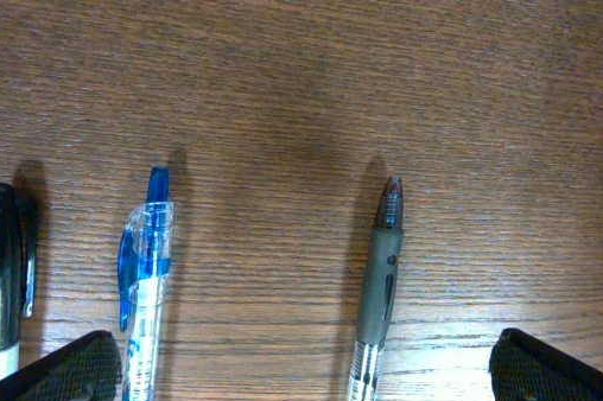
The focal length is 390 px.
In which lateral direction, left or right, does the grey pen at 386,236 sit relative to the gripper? right
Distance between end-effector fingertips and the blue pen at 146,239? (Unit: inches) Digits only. 2.3
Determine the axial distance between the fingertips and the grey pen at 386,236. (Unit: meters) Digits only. 0.038
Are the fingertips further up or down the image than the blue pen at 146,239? down
